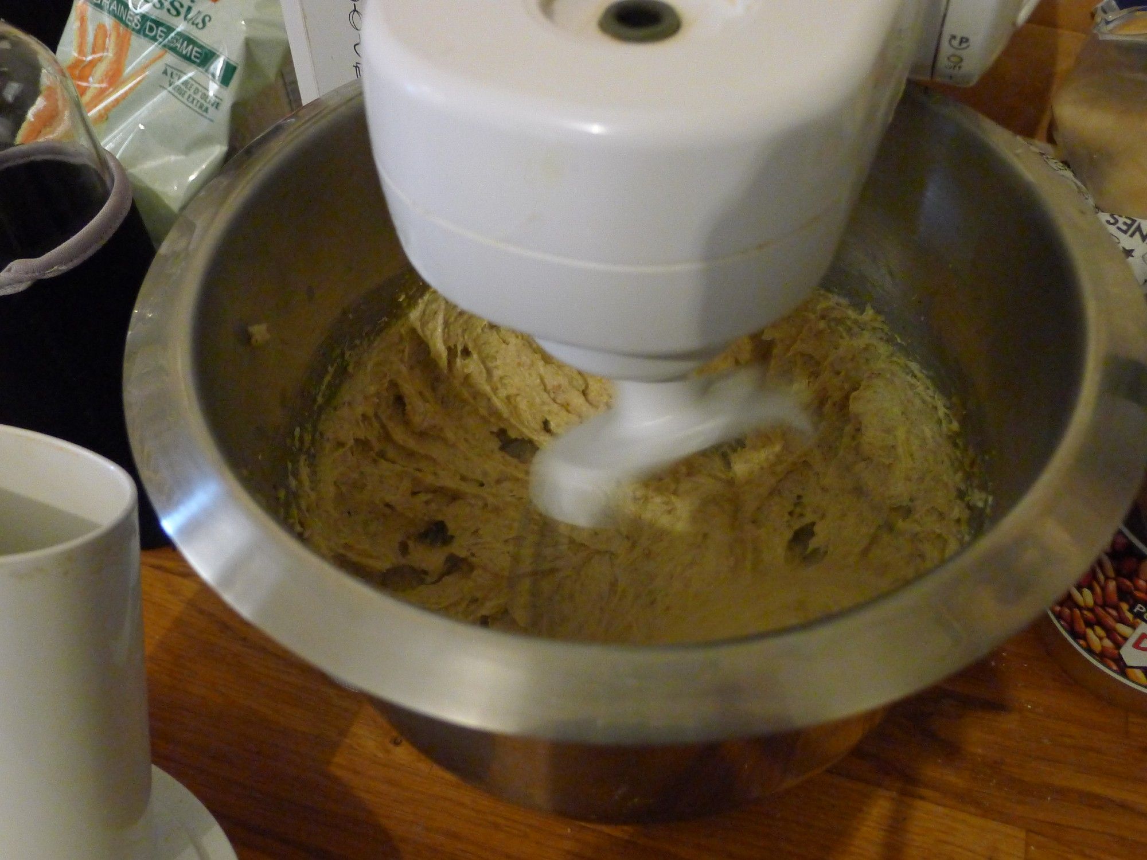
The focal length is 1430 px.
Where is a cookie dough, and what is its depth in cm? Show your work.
Pixel: (671, 528)
Opposite edges: (299, 478), (964, 492)
Span in the image = √((964 - 299)² + (492 - 478)²) = 665 px
Real span ≈ 18.5 cm
Distance from the camera = focal length · real span / span in the image = 1430 · 18.5 / 665 = 39.8 cm
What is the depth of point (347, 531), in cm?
38.8
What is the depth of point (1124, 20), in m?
0.381
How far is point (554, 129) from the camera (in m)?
0.258
